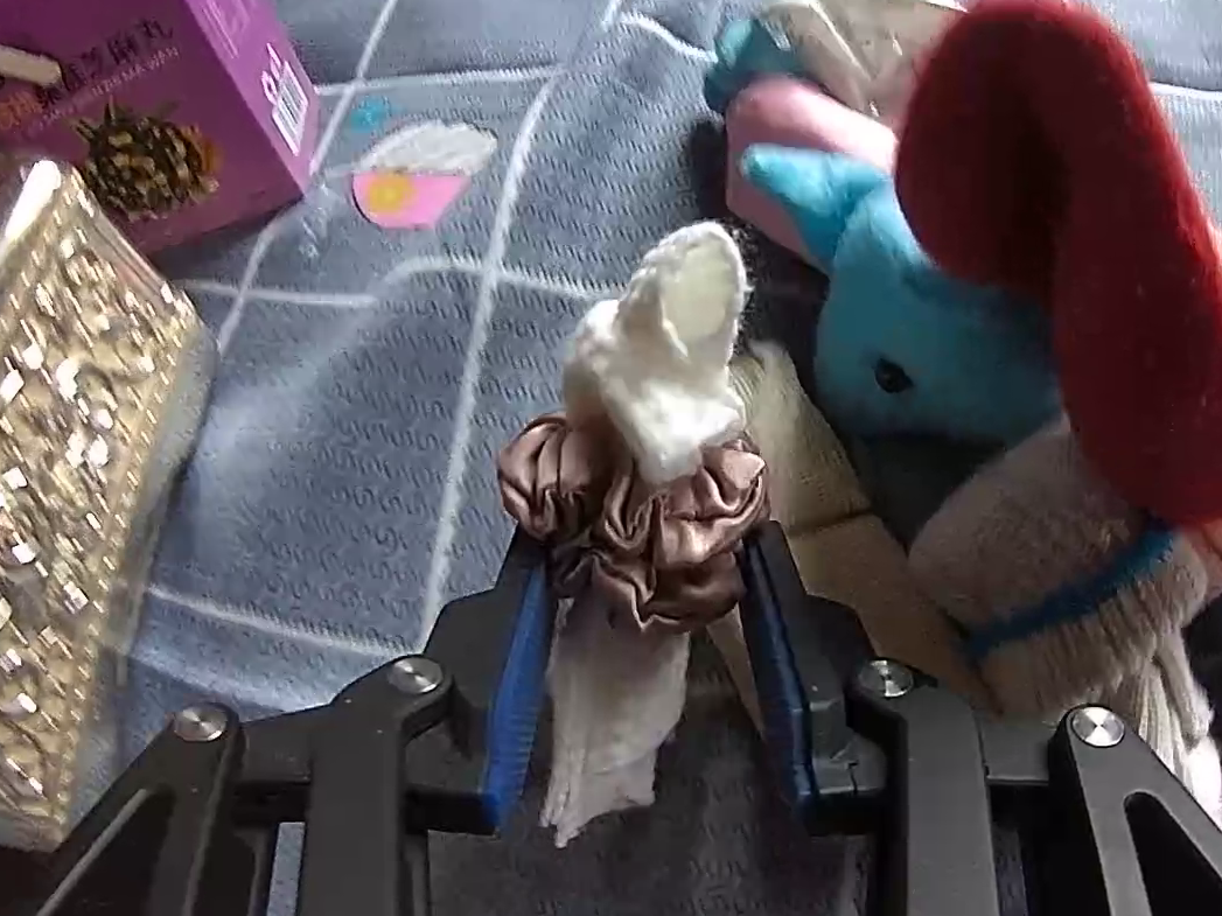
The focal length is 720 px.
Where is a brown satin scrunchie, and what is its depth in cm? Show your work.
Location: (621, 538)
Edges: (508, 511), (737, 541)
Apparent size = sqrt((737 - 508)^2 + (541 - 511)^2) = 231 px
Physical size ≈ 3.5 cm
Distance = focal length * physical size / apparent size = 720 * 3.5 / 231 = 10.9 cm
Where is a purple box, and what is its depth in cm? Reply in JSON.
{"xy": [180, 102], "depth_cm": 18.5}
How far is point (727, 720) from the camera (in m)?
0.140
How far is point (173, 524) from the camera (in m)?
0.174
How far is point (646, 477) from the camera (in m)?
0.104
